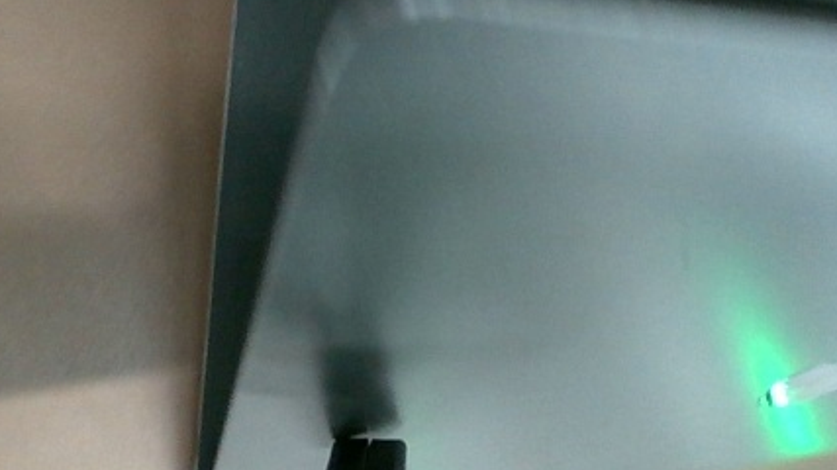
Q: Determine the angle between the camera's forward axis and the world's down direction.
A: approx. 44 deg
